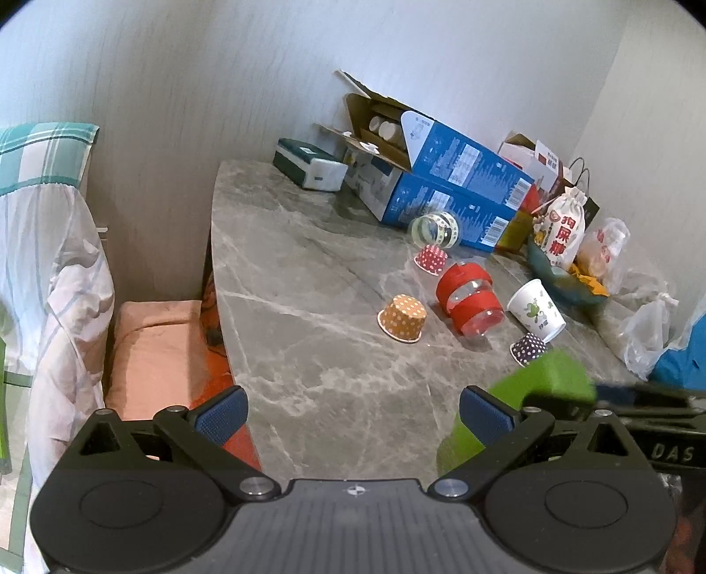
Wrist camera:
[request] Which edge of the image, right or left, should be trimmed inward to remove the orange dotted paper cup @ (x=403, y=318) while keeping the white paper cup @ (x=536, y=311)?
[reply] left
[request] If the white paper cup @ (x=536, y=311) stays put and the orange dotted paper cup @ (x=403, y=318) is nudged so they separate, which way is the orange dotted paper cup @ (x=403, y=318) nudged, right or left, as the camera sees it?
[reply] left
